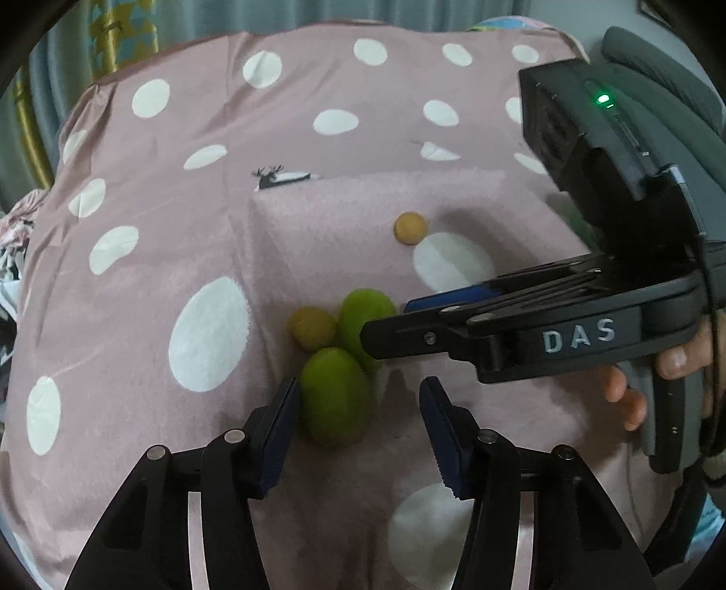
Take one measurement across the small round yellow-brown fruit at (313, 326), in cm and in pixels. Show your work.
Physical size: about 2.5 cm
Endpoints: (297, 343), (329, 312)
Apparent size = sqrt((329 - 297)^2 + (343 - 312)^2) = 45 px
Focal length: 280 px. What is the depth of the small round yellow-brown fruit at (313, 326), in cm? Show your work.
Depth = focal length * physical size / apparent size = 280 * 2.5 / 45 = 15.6 cm
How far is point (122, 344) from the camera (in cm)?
14.8
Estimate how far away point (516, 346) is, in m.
0.065
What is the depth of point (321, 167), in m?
0.286
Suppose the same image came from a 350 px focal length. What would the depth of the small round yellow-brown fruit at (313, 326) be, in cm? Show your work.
Depth = focal length * physical size / apparent size = 350 * 2.5 / 45 = 19.4 cm
